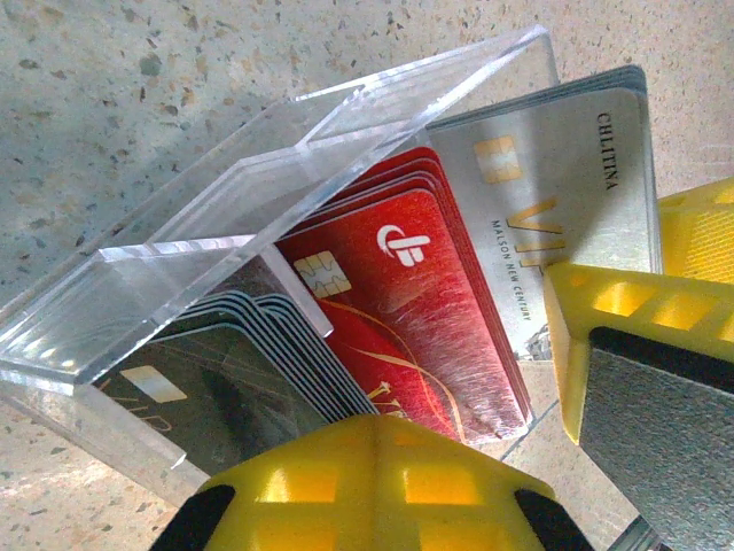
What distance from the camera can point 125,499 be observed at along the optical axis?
11.6 centimetres

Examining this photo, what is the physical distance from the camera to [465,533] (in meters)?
0.06

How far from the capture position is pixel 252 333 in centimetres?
6.9

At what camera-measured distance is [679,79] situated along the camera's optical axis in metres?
0.30

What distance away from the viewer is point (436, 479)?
7.1 centimetres

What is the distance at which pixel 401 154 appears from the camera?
77 millimetres

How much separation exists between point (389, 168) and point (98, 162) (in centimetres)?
6.6

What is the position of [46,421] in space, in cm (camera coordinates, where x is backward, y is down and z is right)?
(-10.1, 3.3, -7.3)

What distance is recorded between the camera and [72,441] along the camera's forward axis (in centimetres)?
10.5

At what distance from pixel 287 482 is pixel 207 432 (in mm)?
21

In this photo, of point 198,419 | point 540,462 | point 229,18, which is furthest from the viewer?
point 540,462

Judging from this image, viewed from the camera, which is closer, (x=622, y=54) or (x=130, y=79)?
(x=130, y=79)

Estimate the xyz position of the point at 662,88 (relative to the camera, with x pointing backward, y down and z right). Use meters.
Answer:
(-0.288, -0.121, 0.193)

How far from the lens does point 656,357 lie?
7.3 centimetres

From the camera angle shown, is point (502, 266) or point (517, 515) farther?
point (502, 266)

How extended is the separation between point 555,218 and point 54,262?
0.11m

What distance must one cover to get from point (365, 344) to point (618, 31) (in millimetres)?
240
